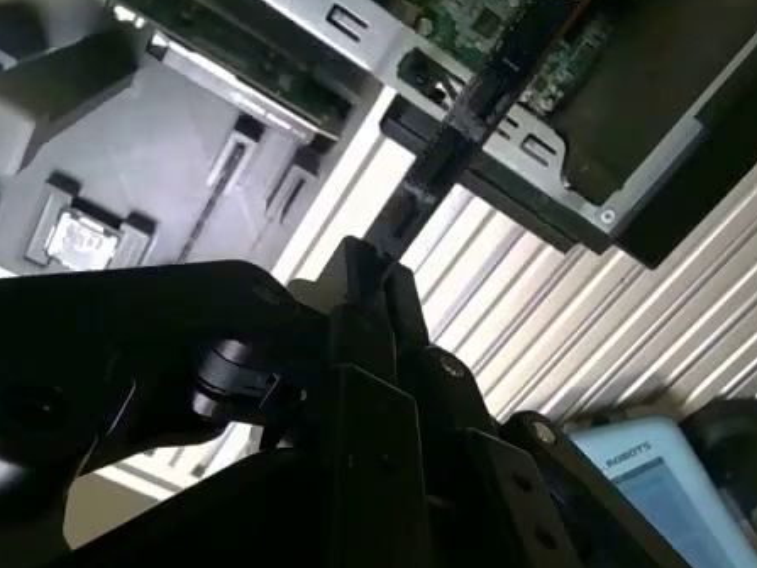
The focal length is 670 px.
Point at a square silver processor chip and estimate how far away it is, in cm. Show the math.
Position in the image: (82, 245)
Edge pixels: (51, 230), (110, 257)
Size in the image = √((110 - 51)² + (257 - 230)²) = 65 px
Real size ≈ 3.5 cm
Distance from the camera = focal length · real size / size in the image = 670 · 3.5 / 65 = 36.1 cm
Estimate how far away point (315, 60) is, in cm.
33.5
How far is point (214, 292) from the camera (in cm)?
10.5
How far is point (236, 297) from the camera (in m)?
0.107
